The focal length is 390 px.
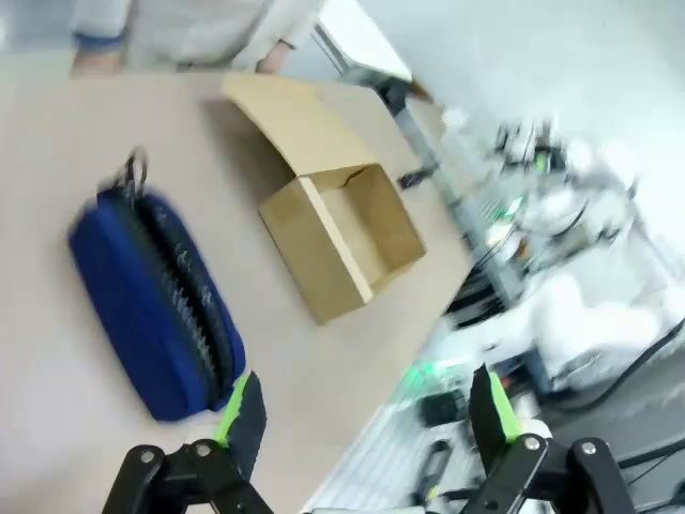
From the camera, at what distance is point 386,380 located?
591 millimetres

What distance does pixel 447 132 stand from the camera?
82.12 inches

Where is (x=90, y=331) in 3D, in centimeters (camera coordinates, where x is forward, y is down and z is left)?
(29.1, 6.1, 22.5)

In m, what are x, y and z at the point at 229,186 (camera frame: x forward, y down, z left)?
(0.497, -0.101, 0.151)

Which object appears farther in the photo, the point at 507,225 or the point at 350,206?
the point at 507,225

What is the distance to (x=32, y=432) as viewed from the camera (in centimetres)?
21.4

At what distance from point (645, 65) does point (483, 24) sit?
147.2 centimetres

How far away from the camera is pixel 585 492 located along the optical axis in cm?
7.4

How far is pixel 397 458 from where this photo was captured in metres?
0.753

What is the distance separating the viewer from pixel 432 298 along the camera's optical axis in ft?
2.680

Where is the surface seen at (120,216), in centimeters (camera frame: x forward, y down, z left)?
(26.6, -3.6, 17.3)

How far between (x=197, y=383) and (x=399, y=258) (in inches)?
18.92

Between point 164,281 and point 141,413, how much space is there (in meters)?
0.137

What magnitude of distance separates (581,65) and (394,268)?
10.084ft

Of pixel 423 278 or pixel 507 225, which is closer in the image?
pixel 423 278

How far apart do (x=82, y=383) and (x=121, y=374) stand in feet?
0.128

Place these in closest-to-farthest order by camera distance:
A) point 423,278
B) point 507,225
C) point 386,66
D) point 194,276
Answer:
point 194,276, point 423,278, point 386,66, point 507,225

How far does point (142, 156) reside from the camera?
405 millimetres

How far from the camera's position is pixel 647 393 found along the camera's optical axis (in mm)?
2612

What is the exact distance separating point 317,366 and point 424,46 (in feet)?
11.073

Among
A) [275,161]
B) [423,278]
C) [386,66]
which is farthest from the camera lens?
[386,66]

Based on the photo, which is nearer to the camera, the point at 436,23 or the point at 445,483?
the point at 445,483

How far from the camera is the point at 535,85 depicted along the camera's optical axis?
2756 millimetres
